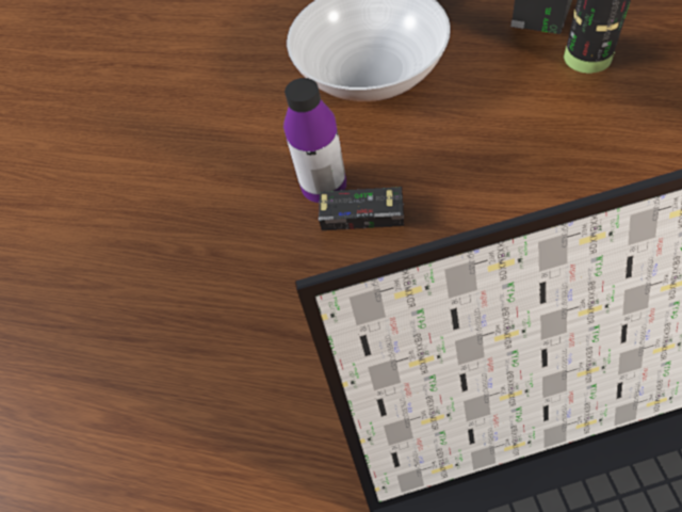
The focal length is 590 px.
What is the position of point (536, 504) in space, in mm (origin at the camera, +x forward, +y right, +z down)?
(430, 143, 181)

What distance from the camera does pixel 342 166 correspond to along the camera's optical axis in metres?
0.599

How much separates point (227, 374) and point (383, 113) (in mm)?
340

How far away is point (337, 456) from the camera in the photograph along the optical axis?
18.83 inches

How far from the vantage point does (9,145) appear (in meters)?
0.724

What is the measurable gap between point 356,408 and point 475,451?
109mm

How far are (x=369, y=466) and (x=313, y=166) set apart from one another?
0.284m

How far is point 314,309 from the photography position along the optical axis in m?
0.330

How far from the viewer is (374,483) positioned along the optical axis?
0.424m

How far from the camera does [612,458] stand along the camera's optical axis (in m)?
0.439

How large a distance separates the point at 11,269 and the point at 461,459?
490 mm

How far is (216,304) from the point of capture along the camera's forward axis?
56.8cm

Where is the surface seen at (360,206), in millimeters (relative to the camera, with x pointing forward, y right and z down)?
(583, 20, -49)

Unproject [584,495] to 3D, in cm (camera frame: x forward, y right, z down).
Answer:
(42.8, 17.8, 17.4)

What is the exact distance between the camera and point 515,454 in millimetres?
437

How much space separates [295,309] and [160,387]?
138mm

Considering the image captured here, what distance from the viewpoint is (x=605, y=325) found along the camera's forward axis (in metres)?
0.380
